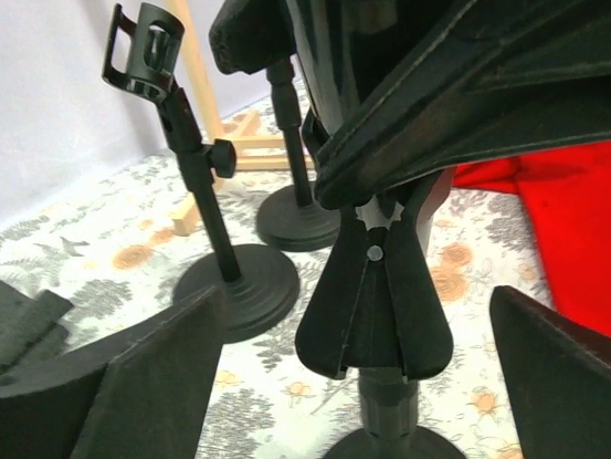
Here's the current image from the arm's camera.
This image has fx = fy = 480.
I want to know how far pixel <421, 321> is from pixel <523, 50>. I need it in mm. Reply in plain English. In the real scene, pixel <421, 321> and pixel <523, 50> are separated by 66 millimeters, point to point.
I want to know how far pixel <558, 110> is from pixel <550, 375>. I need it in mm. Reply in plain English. In the real scene, pixel <558, 110> and pixel <550, 375> are separated by 60 millimeters, point to point.
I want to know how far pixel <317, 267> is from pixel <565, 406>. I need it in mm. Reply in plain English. In the real scene, pixel <317, 267> and pixel <565, 406> are separated by 365 millimeters, point to point.
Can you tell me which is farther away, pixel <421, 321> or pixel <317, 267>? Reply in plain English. For pixel <421, 321> versus pixel <317, 267>, the deeper object is pixel <317, 267>.
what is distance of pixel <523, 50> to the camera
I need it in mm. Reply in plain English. From where the picture was taken, pixel <523, 50> is about 86 millimeters away.
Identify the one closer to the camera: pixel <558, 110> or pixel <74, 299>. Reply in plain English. When pixel <558, 110> and pixel <74, 299> are compared by distance to the camera, the closer is pixel <558, 110>.
